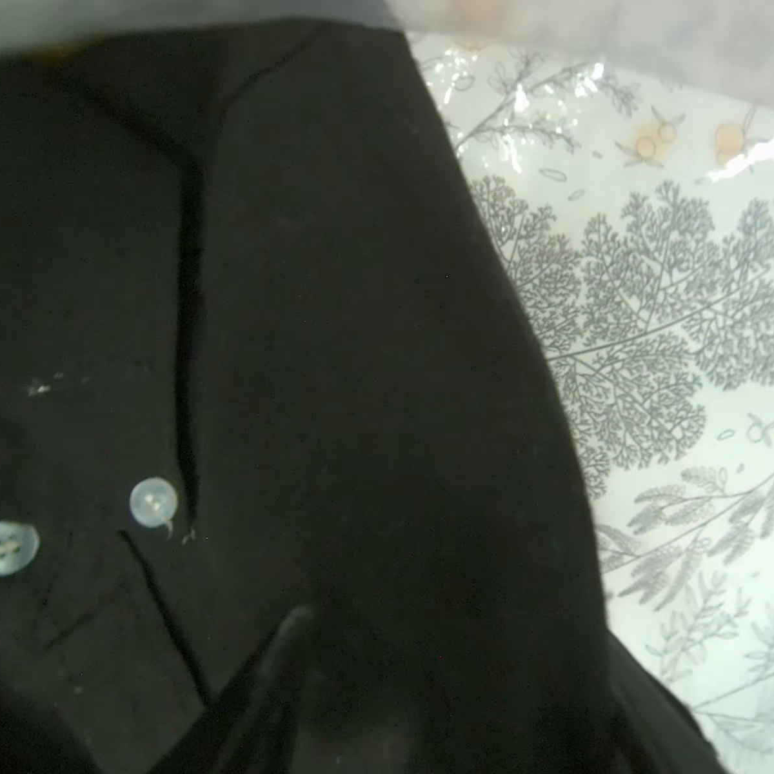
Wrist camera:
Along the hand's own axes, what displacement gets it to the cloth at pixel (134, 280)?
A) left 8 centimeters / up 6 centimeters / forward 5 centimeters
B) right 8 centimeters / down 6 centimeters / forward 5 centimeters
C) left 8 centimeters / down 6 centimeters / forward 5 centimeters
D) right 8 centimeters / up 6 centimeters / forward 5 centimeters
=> A
